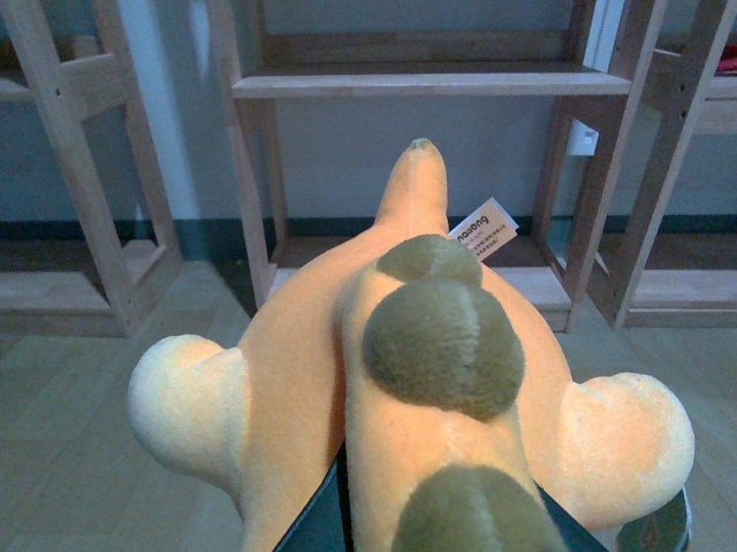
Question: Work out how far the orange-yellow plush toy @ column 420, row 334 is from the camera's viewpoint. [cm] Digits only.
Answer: 6.7

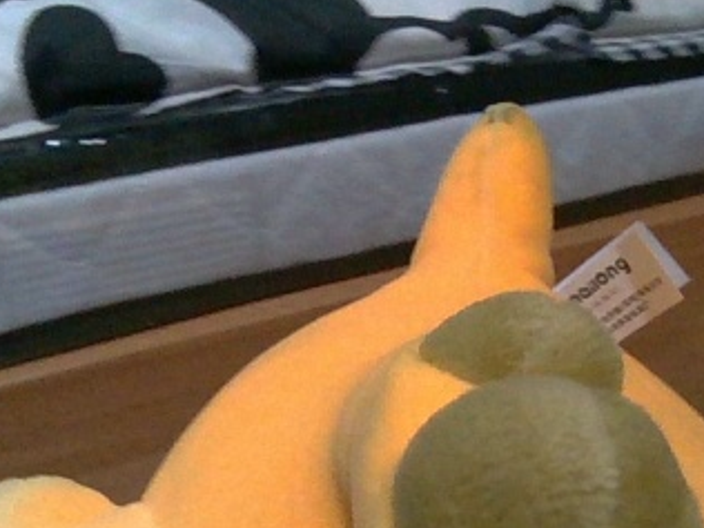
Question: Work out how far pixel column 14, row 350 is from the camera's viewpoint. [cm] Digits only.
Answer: 35.2

